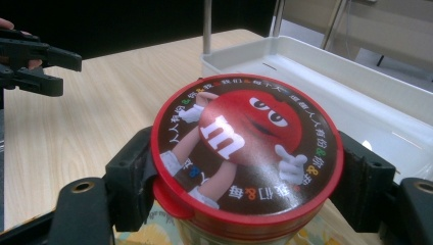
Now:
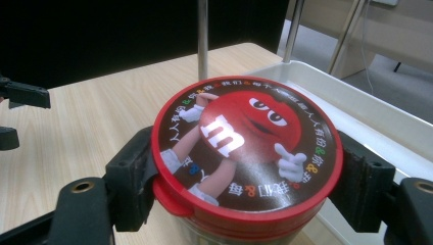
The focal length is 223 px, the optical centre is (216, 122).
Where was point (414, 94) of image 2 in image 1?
hidden
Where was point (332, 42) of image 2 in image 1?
[319, 37]
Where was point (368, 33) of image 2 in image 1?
[351, 27]
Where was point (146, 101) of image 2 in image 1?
[155, 74]
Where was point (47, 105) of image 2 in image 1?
[77, 66]
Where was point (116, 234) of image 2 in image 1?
hidden
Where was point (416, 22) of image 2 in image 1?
[393, 17]
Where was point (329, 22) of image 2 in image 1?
[316, 18]
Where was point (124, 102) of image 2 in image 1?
[135, 74]
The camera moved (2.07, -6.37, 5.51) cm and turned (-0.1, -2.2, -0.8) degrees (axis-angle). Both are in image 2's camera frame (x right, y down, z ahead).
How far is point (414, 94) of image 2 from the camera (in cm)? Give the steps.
Match in image 1: hidden, so can't triangulate
Estimated depth ≈ 171.8 cm
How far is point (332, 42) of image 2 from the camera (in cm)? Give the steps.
Match in image 1: (319, 37)
Lens distortion: small
Corrected for the turn = (319, 37) rotated by (0.1, 2.2, 0.8) degrees = (331, 36)
Disparity in y = 36 − 42 = -6 px, too small to triangulate
Estimated depth ≈ 243.9 cm
